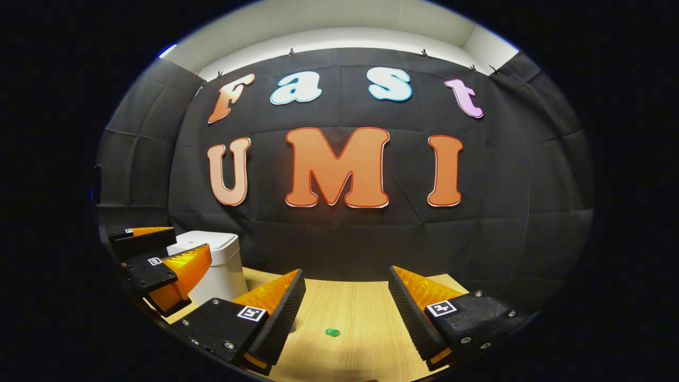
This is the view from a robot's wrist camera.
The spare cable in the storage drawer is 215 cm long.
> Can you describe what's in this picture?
A fisheye view of a light wooden table with black-and-orange gripper fingers, a small green item, a white bin, and a black curtain behind with big letters reading Fast UMI.
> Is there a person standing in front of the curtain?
No, nobody's there.
> How far does the camera sit from the point at [367, 116] in inches? Roughly is fine. Spell it out.
twenty-two inches
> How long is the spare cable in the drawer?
The spare cable is 215 cm long.
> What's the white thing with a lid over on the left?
It looks like a white plastic bin or container with a lid.
